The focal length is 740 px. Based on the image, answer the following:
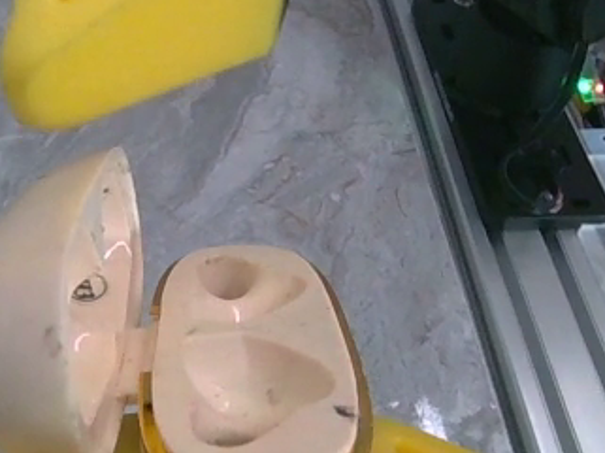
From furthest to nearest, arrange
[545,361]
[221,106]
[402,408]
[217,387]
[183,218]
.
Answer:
[221,106] → [183,218] → [545,361] → [402,408] → [217,387]

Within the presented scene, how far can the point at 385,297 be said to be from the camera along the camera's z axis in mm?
367

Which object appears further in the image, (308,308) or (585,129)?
(585,129)

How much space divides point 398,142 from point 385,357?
140 mm

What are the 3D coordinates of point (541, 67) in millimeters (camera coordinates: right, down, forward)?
(129, -87, 408)

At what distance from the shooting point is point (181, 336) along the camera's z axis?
0.244 feet

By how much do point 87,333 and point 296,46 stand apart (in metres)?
0.43

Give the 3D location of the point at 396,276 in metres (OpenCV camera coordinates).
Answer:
(0.046, 0.024, 0.375)

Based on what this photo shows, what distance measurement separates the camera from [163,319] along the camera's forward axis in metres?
0.08

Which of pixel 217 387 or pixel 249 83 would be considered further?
pixel 249 83

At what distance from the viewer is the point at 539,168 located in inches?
16.49

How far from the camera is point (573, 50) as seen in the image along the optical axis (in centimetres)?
40.3

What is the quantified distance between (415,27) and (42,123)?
451 mm

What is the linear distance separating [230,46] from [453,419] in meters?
0.28

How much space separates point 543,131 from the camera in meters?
0.43

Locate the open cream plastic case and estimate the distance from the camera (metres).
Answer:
(244, 393), 0.072 metres

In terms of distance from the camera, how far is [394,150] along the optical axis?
43.0 cm

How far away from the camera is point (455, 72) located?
0.45m
